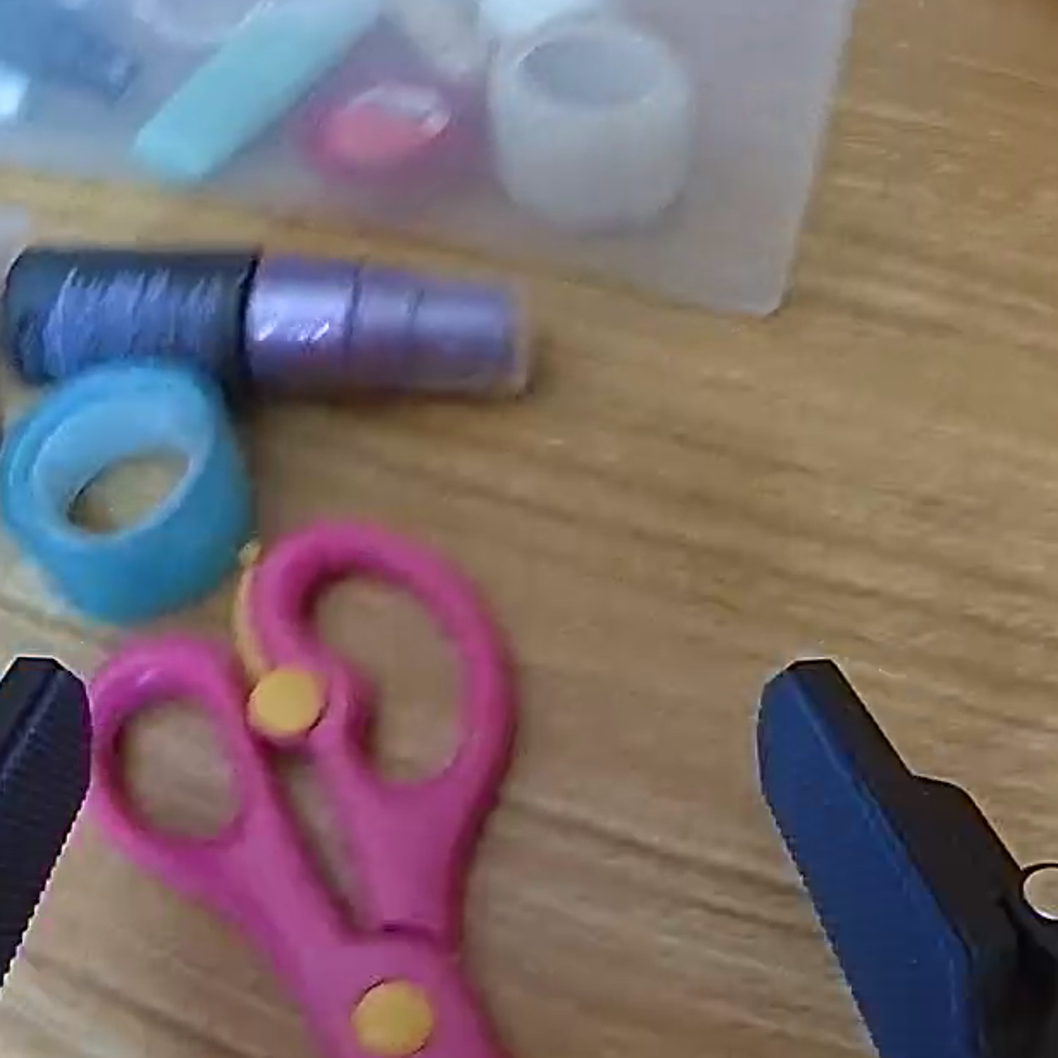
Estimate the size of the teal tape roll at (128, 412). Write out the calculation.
Actual size ~ 3.7 cm
Opposite edges: (24, 551), (234, 433)
Apparent size = sqrt((234 - 24)**2 + (551 - 433)**2) = 241 px
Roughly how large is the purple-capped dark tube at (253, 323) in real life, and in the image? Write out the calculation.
Actual size ~ 8.8 cm
Opposite edges: (2, 314), (528, 333)
Apparent size = sqrt((528 - 2)**2 + (333 - 314)**2) = 526 px
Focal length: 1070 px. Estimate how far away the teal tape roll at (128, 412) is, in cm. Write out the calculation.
Distance = focal length * actual size / apparent size = 1070 * 3.7 / 241 = 16.4 cm
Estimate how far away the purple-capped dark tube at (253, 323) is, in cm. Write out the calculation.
Distance = focal length * actual size / apparent size = 1070 * 8.8 / 526 = 17.9 cm
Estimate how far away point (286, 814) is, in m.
0.131
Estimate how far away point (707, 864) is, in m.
0.125
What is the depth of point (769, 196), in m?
0.164
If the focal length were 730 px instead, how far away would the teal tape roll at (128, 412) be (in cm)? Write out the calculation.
Distance = focal length * actual size / apparent size = 730 * 3.7 / 241 = 11.2 cm
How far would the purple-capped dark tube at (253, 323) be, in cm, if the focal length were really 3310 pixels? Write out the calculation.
Distance = focal length * actual size / apparent size = 3310 * 8.8 / 526 = 55.4 cm
